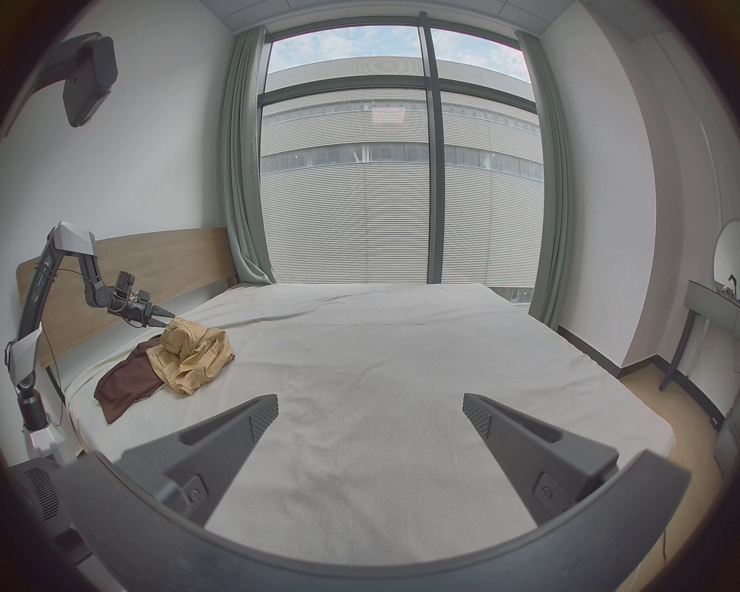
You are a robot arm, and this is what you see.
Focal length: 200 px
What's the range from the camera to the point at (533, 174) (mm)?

1176 mm

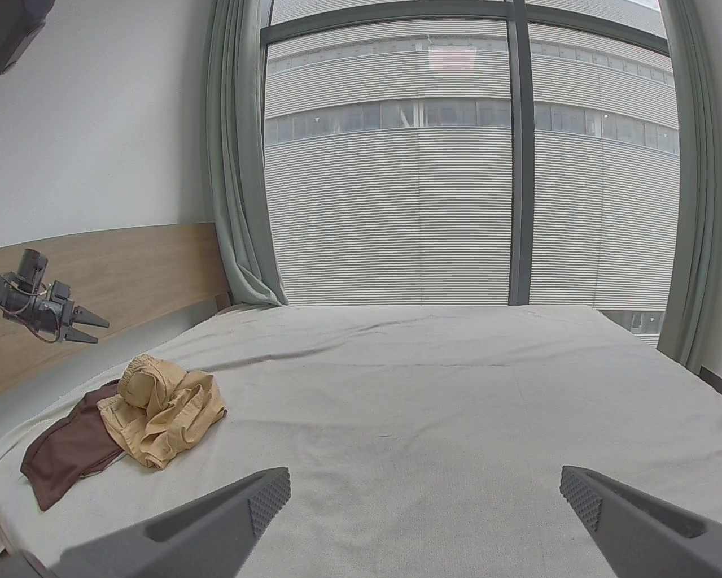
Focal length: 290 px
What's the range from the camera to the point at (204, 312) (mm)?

1592 mm

